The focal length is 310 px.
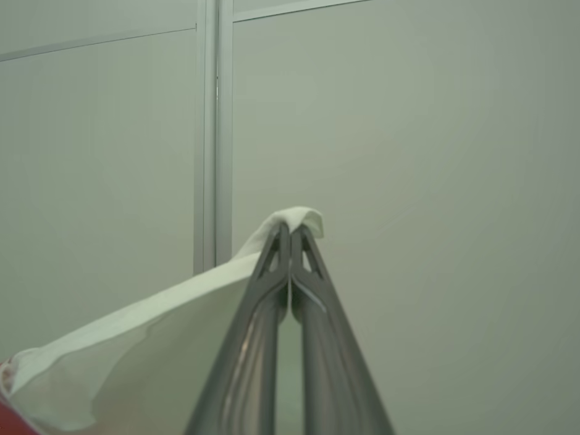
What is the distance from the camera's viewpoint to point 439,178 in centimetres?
49.9

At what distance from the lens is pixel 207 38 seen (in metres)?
0.598

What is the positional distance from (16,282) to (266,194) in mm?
560

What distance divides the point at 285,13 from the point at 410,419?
0.753m

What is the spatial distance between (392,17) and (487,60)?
7.19 inches

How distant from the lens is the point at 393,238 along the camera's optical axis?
0.504 metres

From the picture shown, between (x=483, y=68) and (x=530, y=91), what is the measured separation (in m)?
0.084

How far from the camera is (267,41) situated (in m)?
0.583

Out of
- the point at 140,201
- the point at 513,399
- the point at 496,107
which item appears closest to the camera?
the point at 513,399

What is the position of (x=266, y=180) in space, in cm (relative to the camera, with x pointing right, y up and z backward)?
(-4.4, 6.8, -55.8)

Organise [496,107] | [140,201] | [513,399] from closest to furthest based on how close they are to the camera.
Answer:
1. [513,399]
2. [496,107]
3. [140,201]

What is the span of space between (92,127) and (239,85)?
0.319 meters

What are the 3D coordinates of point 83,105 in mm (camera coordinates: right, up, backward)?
(-434, 236, -628)

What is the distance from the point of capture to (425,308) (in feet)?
1.583

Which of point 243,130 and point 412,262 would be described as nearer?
point 412,262

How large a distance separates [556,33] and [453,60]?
0.572ft

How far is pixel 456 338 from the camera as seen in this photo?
1.538ft

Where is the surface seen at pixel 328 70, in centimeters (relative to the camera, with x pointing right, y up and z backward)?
(7.1, 27.3, -55.6)

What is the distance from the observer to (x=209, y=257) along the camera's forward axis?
0.561m

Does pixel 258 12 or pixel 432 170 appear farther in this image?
pixel 258 12

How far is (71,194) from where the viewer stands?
615 millimetres

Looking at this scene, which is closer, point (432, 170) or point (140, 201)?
point (432, 170)

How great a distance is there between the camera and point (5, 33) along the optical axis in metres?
0.686
